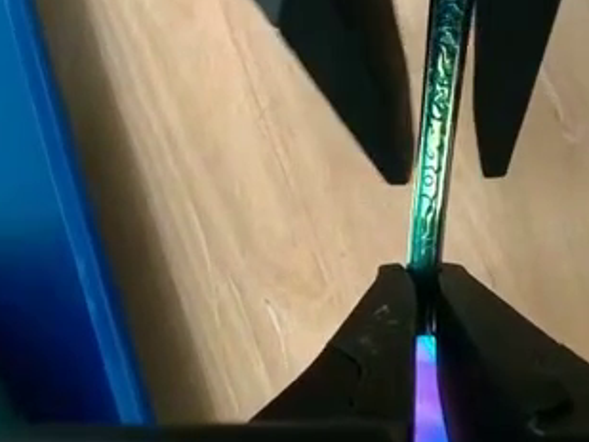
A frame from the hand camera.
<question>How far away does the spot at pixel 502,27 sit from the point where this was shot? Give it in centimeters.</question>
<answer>About 8.1 cm from the camera.</answer>
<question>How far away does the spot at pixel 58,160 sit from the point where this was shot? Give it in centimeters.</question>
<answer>About 18.4 cm from the camera.</answer>
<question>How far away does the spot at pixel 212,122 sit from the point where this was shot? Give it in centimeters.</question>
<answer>About 18.4 cm from the camera.</answer>
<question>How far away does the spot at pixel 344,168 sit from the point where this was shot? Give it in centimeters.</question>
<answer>About 16.2 cm from the camera.</answer>
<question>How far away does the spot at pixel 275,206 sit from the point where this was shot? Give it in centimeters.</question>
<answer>About 17.2 cm from the camera.</answer>
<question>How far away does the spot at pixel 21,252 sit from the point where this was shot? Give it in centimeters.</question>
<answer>About 22.1 cm from the camera.</answer>
